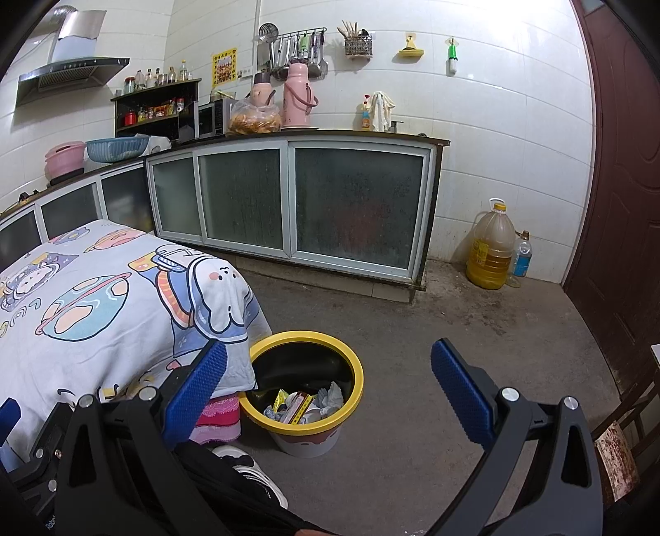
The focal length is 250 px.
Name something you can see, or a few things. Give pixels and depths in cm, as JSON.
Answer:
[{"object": "floor", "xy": [474, 351], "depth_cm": 87.7}, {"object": "yellow-rimmed bin", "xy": [307, 336], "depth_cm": 58.7}, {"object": "tablecloth", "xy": [223, 313], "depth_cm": 37.4}]

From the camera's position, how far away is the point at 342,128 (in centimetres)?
139.1

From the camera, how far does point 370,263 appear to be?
1151mm

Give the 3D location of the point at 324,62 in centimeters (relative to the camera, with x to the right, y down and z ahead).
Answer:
(-4.4, -130.2, 120.3)

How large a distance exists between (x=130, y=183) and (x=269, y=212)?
1102 millimetres

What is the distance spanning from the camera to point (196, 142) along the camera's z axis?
1.113 m

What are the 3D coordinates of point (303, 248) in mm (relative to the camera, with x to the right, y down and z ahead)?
(-134, -104, 1228)

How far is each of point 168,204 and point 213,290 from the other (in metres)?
1.472

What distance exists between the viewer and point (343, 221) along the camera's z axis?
1098mm

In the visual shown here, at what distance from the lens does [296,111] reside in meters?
1.155

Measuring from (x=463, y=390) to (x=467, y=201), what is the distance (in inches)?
61.52

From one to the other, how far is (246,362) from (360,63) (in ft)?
5.340

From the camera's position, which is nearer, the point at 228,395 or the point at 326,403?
the point at 228,395

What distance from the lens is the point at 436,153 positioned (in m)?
0.804

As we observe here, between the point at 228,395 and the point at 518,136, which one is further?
the point at 518,136

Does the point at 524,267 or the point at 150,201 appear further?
the point at 150,201

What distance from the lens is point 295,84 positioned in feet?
3.567

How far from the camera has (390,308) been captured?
1.143 m
